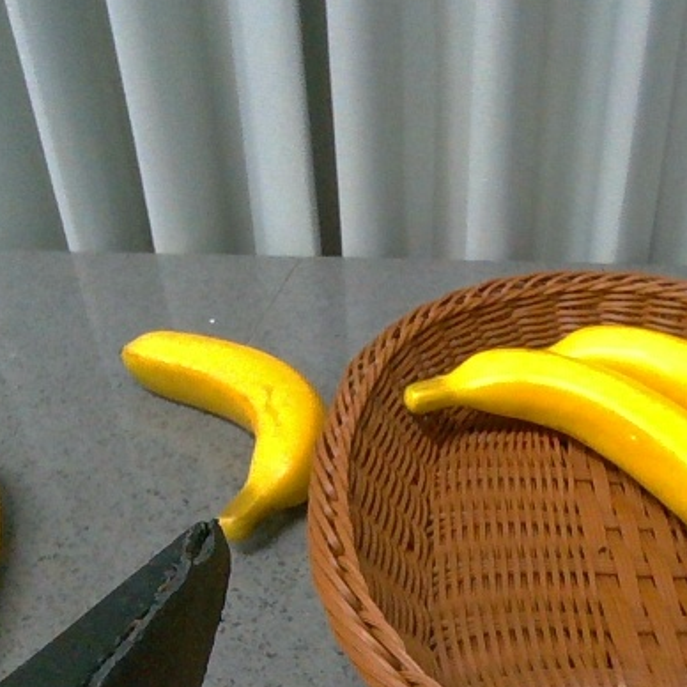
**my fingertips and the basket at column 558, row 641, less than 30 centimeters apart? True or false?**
True

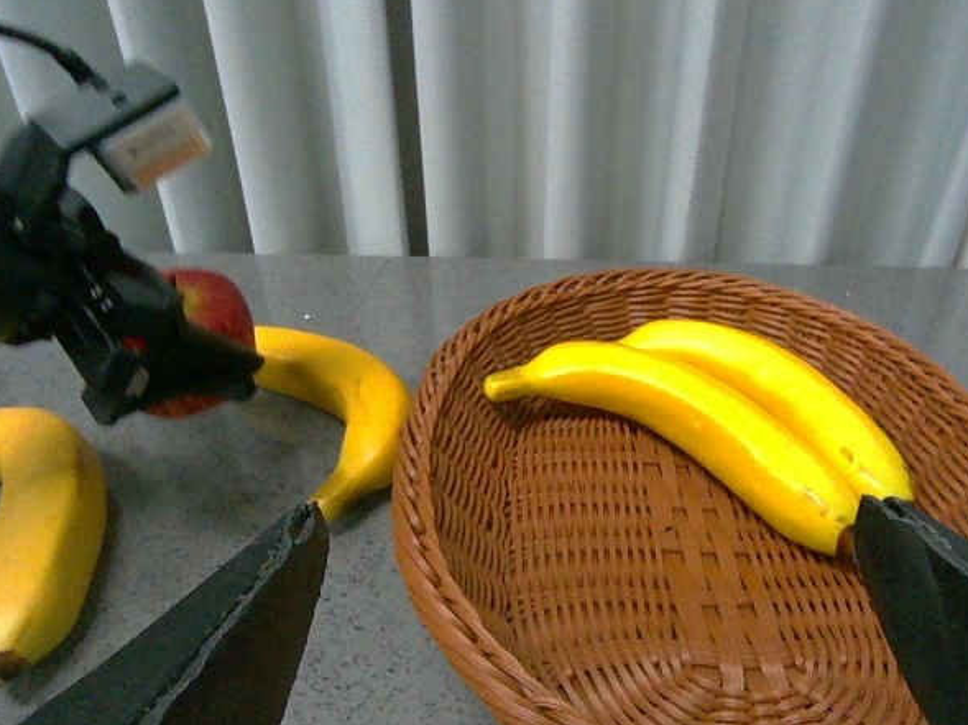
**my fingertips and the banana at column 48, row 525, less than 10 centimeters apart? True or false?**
False

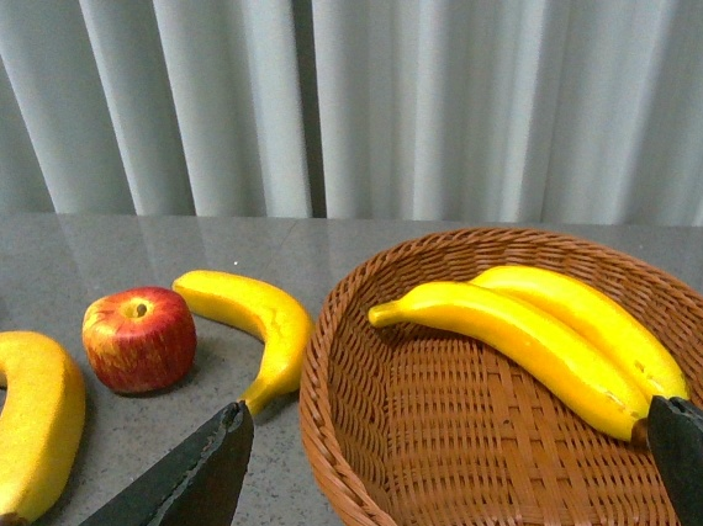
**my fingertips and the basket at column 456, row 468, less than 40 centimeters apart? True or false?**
True

